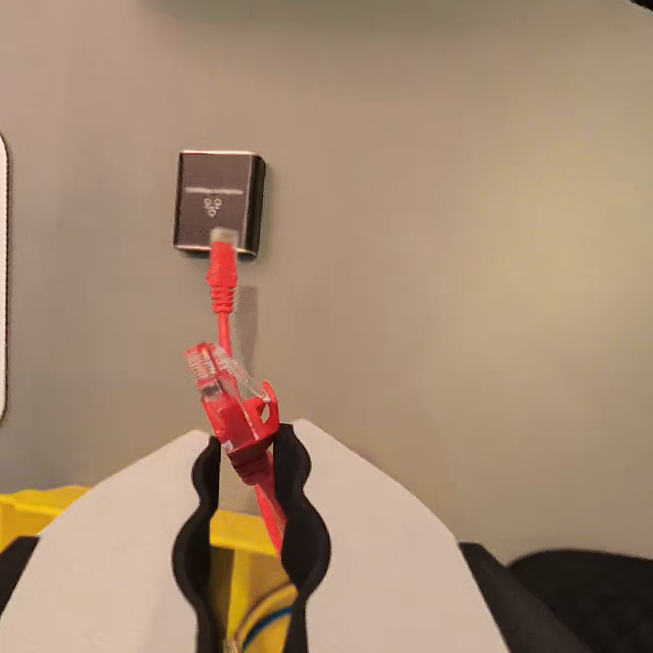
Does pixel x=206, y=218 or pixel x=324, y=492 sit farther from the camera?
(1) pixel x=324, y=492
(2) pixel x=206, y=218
2

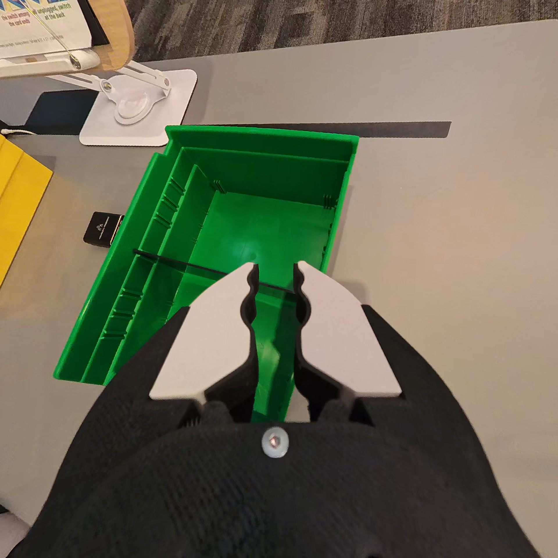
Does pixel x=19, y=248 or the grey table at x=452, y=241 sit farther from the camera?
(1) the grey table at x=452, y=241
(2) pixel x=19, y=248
2

